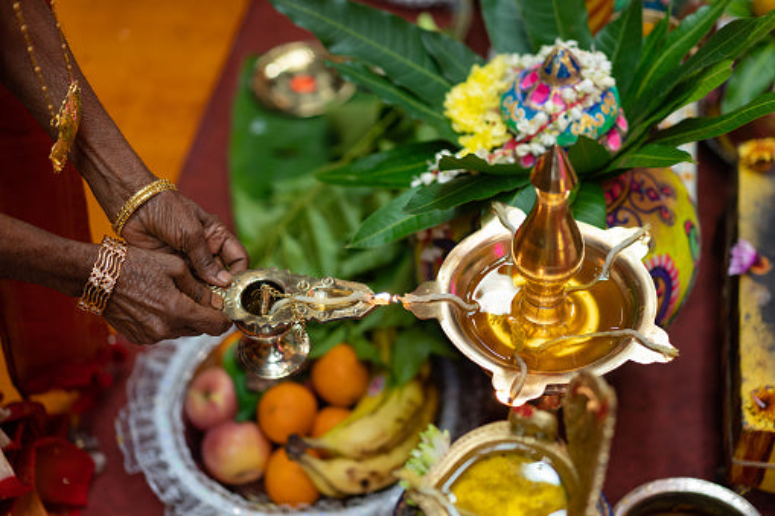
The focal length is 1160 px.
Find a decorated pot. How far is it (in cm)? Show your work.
Position in the image: (664, 230)
Edges: (638, 169), (682, 302)
Size in the image = √((682 - 638)² + (302 - 169)²) = 140 px
Physical size ≈ 12.8 cm
Depth = focal length × physical size / size in the image = 1160 × 12.8 / 140 = 106.1 cm
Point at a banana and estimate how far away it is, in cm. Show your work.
Position in the image: (367, 466)
Edges: (314, 483), (434, 417)
Size in the image = √((434 - 314)² + (483 - 417)²) = 137 px
Physical size ≈ 12.9 cm
Depth = focal length × physical size / size in the image = 1160 × 12.9 / 137 = 109.2 cm
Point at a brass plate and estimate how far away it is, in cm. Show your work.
Position in the image: (299, 79)
Edges: (255, 70), (354, 90)
Size in the image = √((354 - 255)² + (90 - 70)²) = 101 px
Physical size ≈ 13.4 cm
Depth = focal length × physical size / size in the image = 1160 × 13.4 / 101 = 153.9 cm
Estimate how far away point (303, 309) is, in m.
0.913
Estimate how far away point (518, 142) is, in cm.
104.8
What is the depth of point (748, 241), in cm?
116.1
